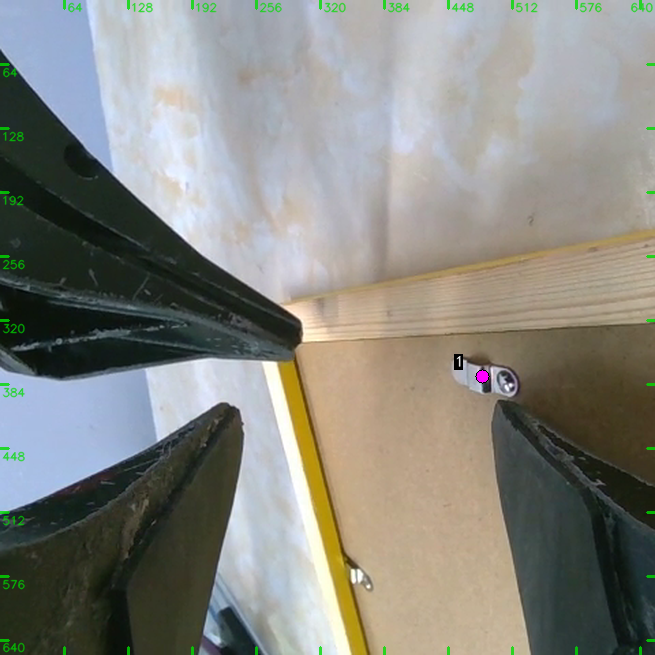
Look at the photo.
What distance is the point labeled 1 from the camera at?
6.1 inches

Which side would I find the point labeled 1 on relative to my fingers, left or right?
right

